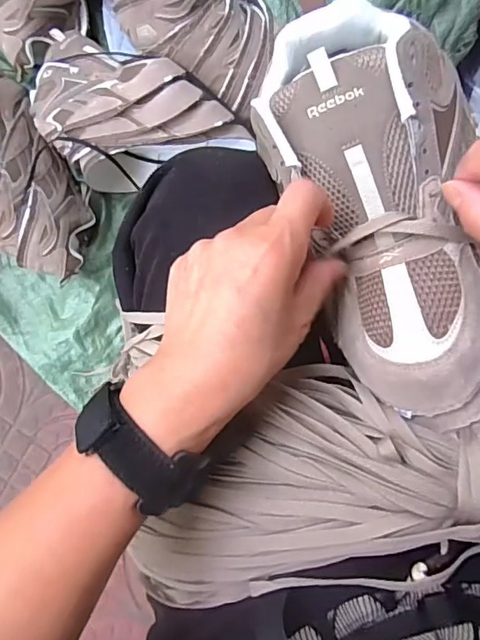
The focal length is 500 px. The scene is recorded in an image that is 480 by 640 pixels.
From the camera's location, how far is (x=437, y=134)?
0.927 ft

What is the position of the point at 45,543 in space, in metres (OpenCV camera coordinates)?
(-0.086, 0.097, 0.231)

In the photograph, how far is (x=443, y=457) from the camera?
0.290m

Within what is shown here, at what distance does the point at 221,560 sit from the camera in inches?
12.52

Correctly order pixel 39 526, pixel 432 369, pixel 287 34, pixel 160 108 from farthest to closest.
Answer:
pixel 160 108, pixel 287 34, pixel 432 369, pixel 39 526

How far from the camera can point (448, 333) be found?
0.280 metres

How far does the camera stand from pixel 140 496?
0.766ft

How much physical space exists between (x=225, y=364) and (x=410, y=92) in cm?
18.0

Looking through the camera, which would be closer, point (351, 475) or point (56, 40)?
point (351, 475)

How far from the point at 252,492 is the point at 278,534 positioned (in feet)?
0.087

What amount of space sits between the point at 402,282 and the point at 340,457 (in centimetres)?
10.4

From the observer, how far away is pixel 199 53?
646mm

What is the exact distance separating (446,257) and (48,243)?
0.576m

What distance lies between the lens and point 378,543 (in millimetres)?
293

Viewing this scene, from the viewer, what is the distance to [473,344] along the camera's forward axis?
28.1 centimetres

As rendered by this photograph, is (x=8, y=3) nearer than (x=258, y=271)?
No

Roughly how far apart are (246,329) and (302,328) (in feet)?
0.136

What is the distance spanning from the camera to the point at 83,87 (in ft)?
2.175

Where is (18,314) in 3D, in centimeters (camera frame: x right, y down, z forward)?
(-36.8, -1.2, 83.1)

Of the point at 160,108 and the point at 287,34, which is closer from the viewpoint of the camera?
the point at 287,34

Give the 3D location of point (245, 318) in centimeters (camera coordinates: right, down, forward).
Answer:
(0.3, -0.1, 23.9)

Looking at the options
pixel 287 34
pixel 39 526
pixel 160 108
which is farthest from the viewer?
pixel 160 108

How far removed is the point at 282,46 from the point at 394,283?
0.179 meters
